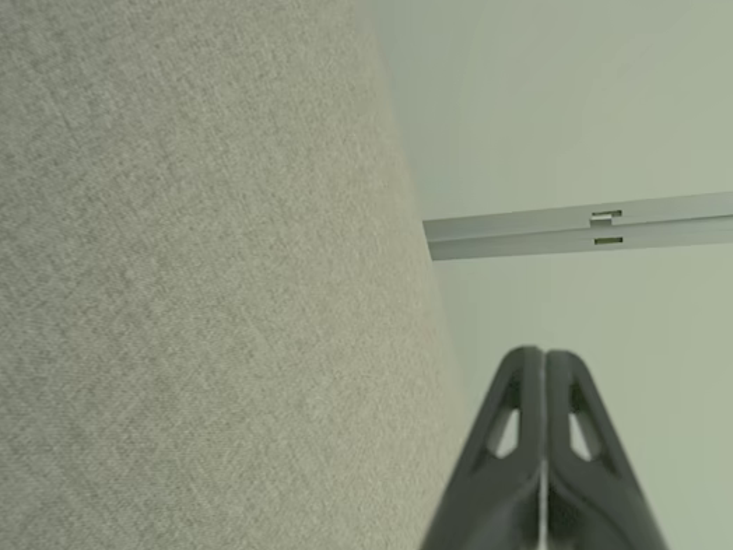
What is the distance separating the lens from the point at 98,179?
0.629 feet

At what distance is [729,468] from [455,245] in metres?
0.54

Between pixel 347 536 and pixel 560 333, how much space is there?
0.63 m

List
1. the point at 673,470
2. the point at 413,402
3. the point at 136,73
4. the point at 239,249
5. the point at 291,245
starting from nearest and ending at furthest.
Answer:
the point at 136,73 → the point at 239,249 → the point at 291,245 → the point at 413,402 → the point at 673,470

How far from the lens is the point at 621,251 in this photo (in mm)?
790

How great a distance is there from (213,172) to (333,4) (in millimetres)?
140

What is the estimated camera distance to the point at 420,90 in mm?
742

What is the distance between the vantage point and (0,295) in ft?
0.54

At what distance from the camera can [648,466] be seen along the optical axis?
95.5 centimetres

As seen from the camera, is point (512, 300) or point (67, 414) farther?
point (512, 300)

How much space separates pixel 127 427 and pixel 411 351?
0.22 meters

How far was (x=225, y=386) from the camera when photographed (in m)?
0.23

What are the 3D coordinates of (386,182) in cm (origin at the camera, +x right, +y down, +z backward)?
(1.3, -5.0, -38.2)

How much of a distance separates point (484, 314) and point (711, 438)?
386 millimetres

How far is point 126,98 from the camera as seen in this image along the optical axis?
8.00 inches

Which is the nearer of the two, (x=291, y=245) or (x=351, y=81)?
(x=291, y=245)

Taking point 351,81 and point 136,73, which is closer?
point 136,73

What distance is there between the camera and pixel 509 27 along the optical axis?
684mm

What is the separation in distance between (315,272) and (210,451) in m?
0.09

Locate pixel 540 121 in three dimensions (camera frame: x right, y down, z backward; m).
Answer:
(0.186, -0.165, -0.724)

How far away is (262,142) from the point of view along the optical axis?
0.863ft

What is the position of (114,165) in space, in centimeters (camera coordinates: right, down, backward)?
(-6.4, -2.8, -19.7)

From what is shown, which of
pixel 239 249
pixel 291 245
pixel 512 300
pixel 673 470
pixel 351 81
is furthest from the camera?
pixel 673 470
